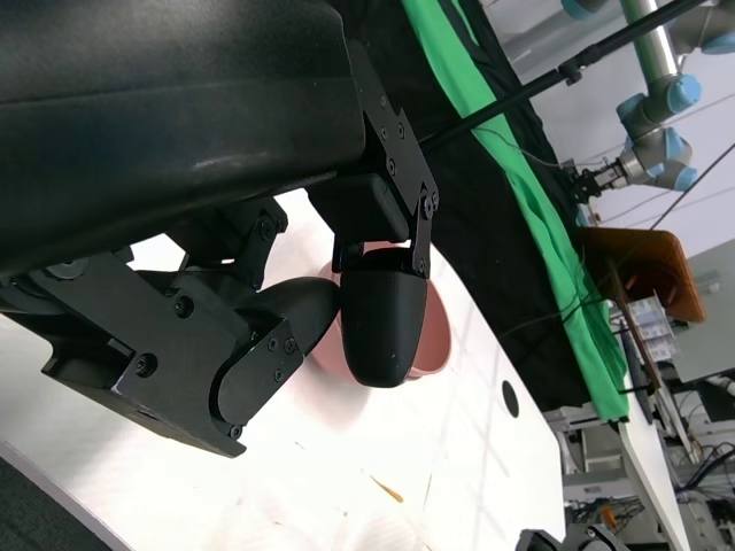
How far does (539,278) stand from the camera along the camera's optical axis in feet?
3.121

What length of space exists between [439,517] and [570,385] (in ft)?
2.475

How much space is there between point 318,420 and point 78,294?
0.297 meters

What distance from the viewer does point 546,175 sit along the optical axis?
1.138 metres

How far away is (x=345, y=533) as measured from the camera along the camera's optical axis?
327 mm

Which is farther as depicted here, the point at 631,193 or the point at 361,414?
the point at 631,193

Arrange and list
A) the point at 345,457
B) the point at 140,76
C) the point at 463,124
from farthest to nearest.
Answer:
the point at 463,124, the point at 345,457, the point at 140,76

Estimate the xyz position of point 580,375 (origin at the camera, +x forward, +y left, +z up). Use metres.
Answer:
(1.052, -0.480, -0.234)

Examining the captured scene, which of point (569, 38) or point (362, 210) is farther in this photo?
point (569, 38)

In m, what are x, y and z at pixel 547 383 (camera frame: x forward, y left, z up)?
(1.081, -0.414, -0.259)

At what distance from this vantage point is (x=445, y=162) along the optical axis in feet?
2.857

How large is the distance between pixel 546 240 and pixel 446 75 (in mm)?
383

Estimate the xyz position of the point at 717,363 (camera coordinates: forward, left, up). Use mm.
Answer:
(1269, -967, -248)

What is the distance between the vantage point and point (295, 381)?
344 millimetres

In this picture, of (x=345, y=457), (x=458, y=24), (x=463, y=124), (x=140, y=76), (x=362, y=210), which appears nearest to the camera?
(x=140, y=76)

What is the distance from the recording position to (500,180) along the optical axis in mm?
871

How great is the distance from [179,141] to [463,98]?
0.826m

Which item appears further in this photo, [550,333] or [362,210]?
[550,333]

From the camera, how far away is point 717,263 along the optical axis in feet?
4.915

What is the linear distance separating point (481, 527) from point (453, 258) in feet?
1.872

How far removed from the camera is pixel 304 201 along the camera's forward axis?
445 millimetres

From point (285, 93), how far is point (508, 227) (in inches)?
34.86

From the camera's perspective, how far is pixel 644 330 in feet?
3.327
